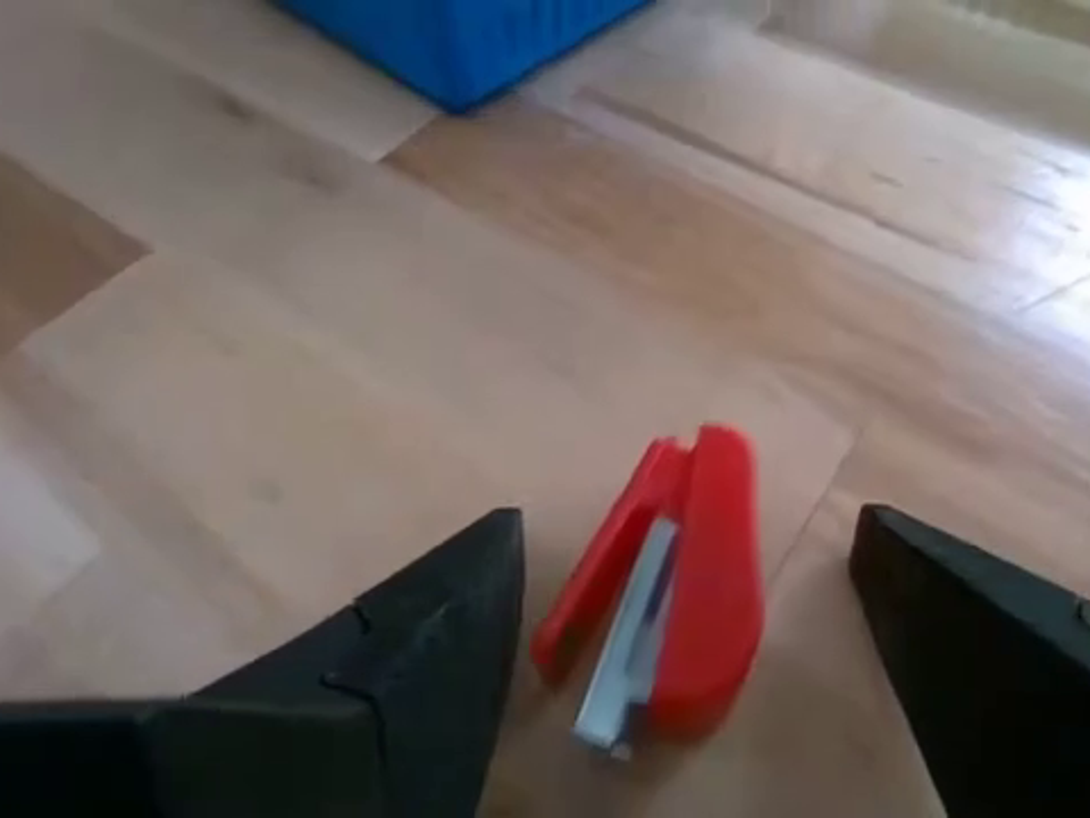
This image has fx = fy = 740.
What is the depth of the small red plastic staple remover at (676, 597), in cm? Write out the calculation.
Real size ~ 4.0 cm
Endpoints: (589, 741), (753, 471)
Size in pixels = sqrt((753 - 589)**2 + (741 - 471)**2) = 316 px
Distance = focal length * real size / size in pixels = 740 * 4.0 / 316 = 9.4 cm
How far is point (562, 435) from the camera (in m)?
0.119
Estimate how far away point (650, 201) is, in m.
0.151
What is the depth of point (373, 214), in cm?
14.7
